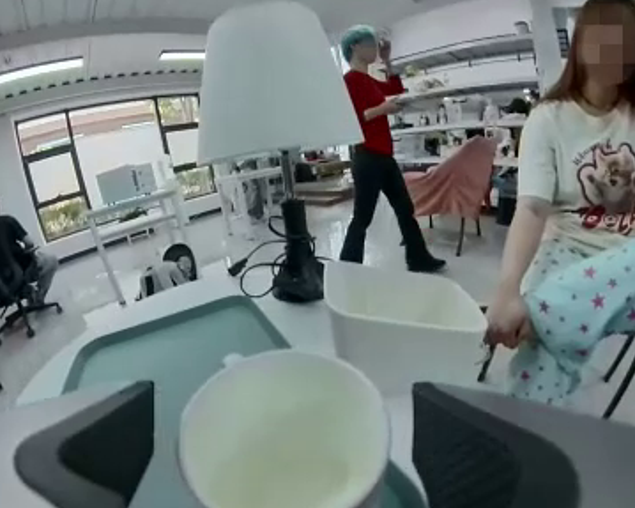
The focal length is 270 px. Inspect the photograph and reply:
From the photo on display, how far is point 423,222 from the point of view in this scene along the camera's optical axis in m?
2.746

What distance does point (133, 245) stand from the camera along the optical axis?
346.8cm

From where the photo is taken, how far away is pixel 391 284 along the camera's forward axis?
0.272m

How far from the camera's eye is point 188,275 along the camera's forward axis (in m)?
1.654

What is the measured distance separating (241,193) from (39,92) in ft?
12.236

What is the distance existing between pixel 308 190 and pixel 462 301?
455.8 centimetres

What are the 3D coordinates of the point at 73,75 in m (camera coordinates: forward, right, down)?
(2.482, -3.455, -2.706)

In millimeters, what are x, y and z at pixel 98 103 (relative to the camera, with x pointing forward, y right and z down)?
(3179, -3542, -2573)

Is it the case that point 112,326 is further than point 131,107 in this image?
No

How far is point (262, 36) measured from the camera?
8.80 inches

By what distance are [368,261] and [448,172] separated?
0.871 m

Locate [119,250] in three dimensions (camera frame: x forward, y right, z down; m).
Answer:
(3.308, -2.928, -0.056)

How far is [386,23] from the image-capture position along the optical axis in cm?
324.7

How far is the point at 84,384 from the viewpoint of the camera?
20.5 cm

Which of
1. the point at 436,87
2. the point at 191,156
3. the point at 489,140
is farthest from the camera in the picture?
the point at 191,156

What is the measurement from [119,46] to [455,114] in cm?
419.4

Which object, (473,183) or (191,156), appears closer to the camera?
(473,183)

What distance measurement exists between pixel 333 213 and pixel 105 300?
9.759 feet

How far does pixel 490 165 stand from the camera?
164.2 cm

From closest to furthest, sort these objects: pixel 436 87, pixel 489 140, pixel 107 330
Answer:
pixel 107 330, pixel 489 140, pixel 436 87

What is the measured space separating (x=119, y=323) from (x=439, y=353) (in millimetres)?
403

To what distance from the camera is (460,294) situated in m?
0.235

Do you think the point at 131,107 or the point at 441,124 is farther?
the point at 131,107
